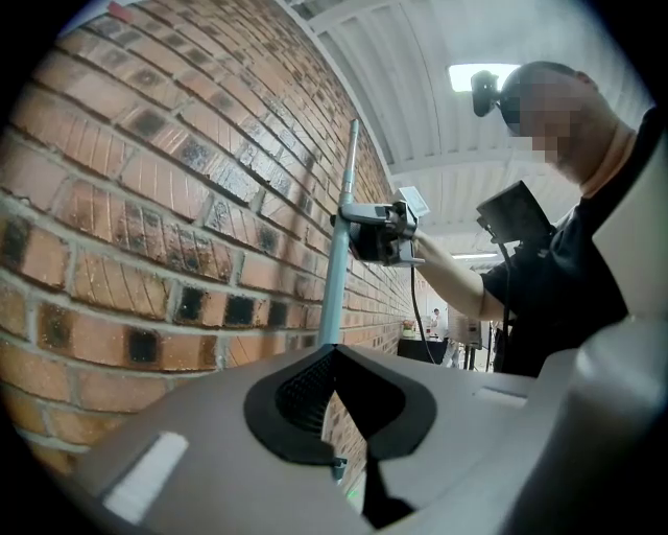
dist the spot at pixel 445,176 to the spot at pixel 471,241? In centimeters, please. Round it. 216 cm
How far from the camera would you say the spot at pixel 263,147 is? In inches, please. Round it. 10 in
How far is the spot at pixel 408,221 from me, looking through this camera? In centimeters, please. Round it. 26 cm
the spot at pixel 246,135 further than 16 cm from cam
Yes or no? yes
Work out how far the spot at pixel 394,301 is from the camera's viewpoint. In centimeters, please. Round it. 119 cm
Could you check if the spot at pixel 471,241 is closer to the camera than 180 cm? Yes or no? no
